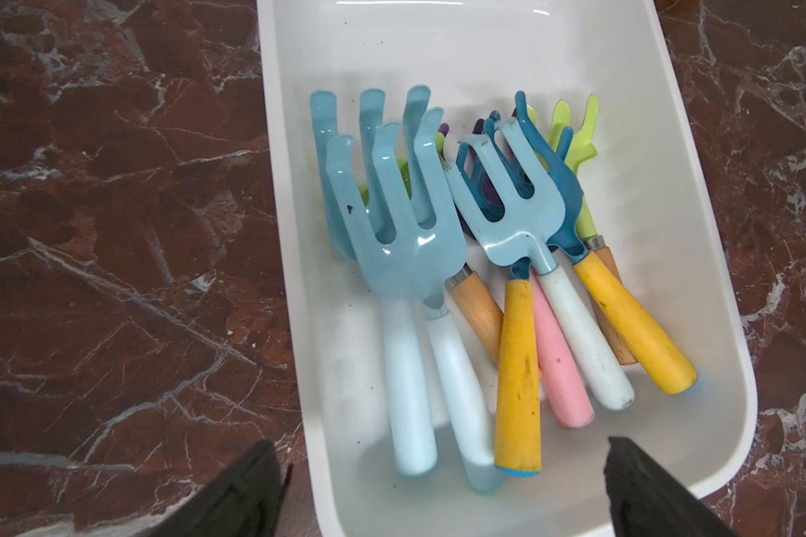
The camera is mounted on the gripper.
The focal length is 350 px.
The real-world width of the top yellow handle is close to two centimetres.
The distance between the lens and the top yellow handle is twenty centimetres.
